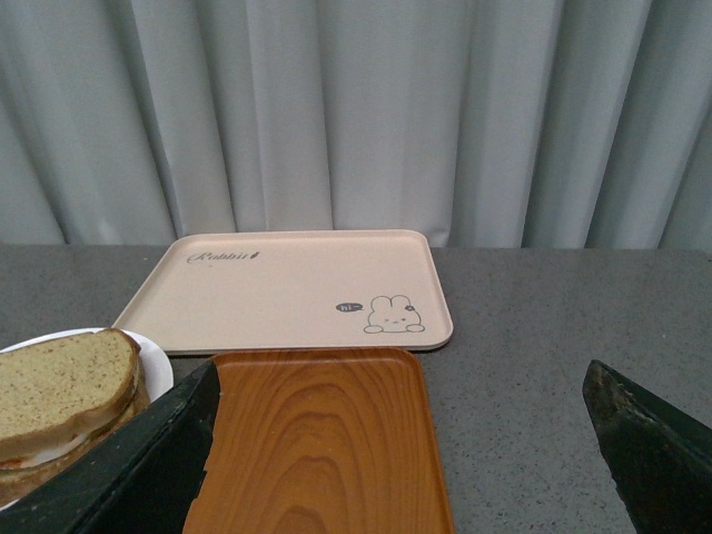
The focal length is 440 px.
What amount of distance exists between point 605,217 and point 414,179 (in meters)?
0.298

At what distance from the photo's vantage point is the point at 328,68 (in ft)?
1.812

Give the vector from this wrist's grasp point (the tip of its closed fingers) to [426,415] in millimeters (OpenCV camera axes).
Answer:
(53, 103, 285)

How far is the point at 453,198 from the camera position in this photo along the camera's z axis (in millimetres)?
651

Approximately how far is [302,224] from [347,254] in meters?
0.085

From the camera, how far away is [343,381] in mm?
430

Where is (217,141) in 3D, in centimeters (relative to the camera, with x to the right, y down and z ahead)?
(-19.1, -17.8, 60.5)

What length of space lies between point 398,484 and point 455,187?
434 mm

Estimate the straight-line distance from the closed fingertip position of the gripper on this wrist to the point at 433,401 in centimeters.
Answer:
33.0

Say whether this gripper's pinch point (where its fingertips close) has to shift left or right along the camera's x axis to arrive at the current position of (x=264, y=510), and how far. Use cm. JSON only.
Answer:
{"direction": "left", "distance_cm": 7.6}

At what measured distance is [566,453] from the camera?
360mm

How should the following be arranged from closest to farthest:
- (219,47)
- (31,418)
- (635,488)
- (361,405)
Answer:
(635,488) → (31,418) → (361,405) → (219,47)

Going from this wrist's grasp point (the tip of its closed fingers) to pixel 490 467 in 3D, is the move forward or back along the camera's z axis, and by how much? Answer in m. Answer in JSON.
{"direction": "forward", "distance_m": 0.250}

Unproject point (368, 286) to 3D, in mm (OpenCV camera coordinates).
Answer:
(15, 19, 572)

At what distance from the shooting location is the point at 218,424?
38.8 cm

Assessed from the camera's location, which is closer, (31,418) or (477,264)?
(31,418)

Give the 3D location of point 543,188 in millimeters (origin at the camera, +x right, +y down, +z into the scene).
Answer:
(271, -121, 641)

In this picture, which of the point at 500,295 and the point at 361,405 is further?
the point at 500,295

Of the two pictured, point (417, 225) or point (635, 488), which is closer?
point (635, 488)

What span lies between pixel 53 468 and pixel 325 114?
1.560 feet

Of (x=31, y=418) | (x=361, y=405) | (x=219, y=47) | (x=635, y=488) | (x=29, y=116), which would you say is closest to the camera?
(x=635, y=488)

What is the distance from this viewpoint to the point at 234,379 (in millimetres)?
433

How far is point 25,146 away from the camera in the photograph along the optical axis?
2.057ft

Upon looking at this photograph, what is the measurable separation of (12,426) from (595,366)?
370mm

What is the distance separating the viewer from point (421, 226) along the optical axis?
664 mm

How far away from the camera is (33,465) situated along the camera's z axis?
319 millimetres

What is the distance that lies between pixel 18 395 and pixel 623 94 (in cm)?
70.2
